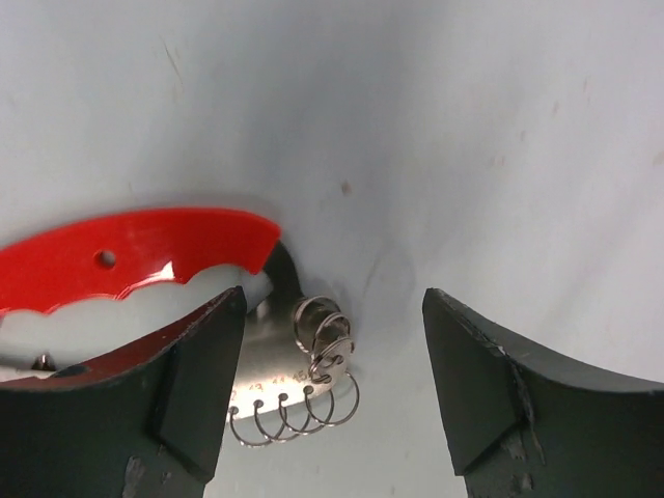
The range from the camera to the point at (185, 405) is 93 millimetres.
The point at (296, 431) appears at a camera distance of 175 millimetres.
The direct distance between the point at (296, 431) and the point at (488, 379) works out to 113 millimetres.
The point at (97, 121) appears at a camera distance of 134 millimetres.
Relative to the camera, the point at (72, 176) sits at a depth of 137 millimetres.
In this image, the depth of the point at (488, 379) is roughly 87 millimetres.
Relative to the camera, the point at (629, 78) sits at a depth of 163 millimetres.
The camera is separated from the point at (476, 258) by 171 millimetres.
